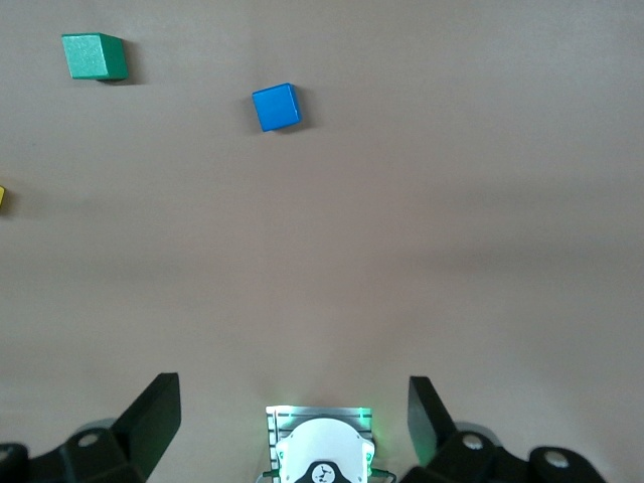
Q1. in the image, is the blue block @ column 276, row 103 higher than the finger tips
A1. yes

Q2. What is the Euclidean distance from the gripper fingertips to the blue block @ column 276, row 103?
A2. 404 millimeters

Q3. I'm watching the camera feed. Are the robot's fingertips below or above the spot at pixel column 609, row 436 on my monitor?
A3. above

